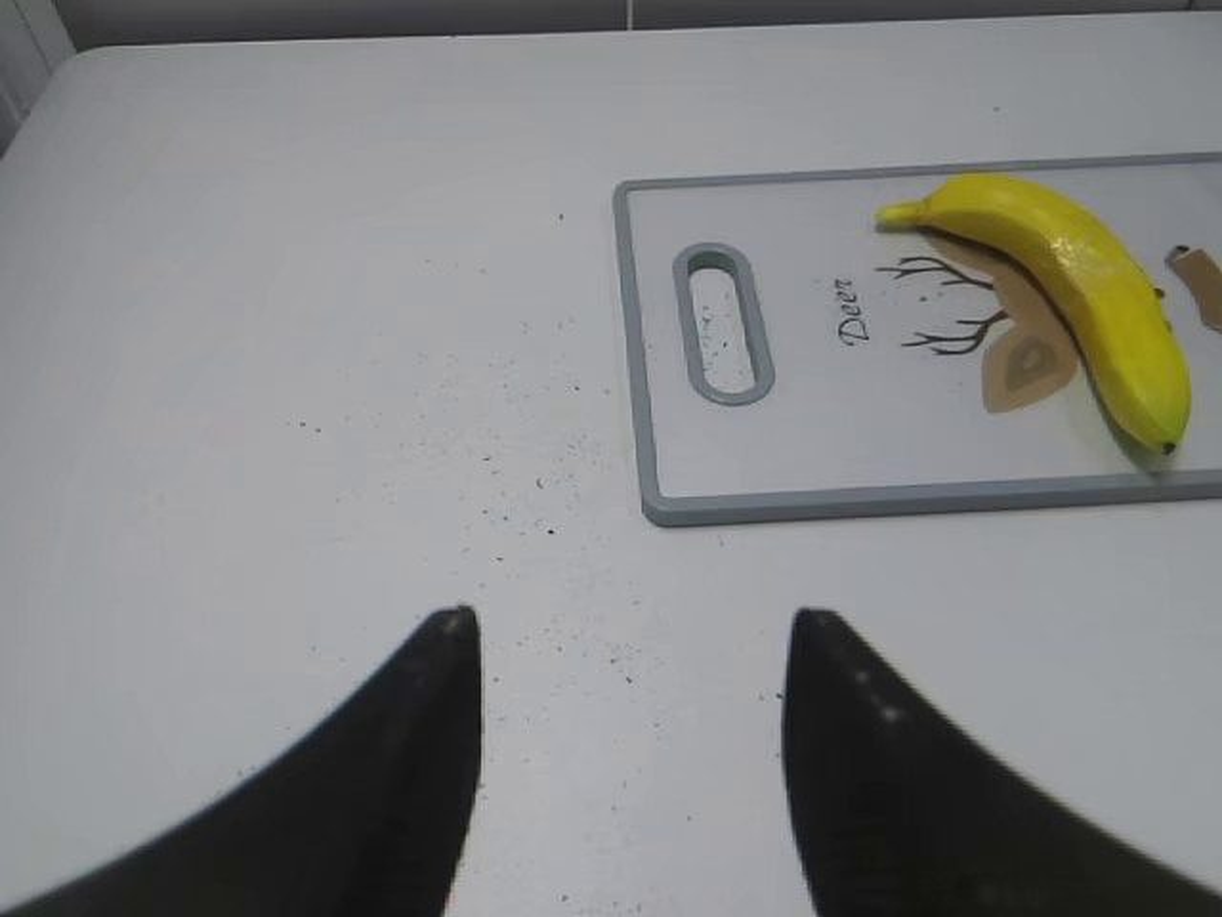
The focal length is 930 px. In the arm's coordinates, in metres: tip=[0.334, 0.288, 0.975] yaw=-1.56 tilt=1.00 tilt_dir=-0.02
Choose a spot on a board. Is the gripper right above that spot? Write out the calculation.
Board: pixel (659, 383)
Spot straight below the gripper: below the picture
Offset right in the picture ≈ 0.026 m
Offset up in the picture ≈ 0.228 m
Picture right, in the arm's axes = (cos(yaw), sin(yaw)) = (cos(-1.56), sin(-1.56)) = (0.011, -1.000)
Picture up, in the arm's axes = (-sin(yaw), cos(yaw)) = (1.000, 0.011)
Move = offset right × picture right + offset up × picture up = 0.026 × (0.011, -1.000) + 0.228 × (1.000, 0.011) = (0.228, -0.023) m
Target = tip + move = (0.334, 0.288) + (0.228, -0.023) = (0.562, 0.265) m
Distance to move = √(0.228² + (-0.023)²) = 0.229 m
Lined up (within 0.02 m)? 0.229 ≥ 0.02, so no
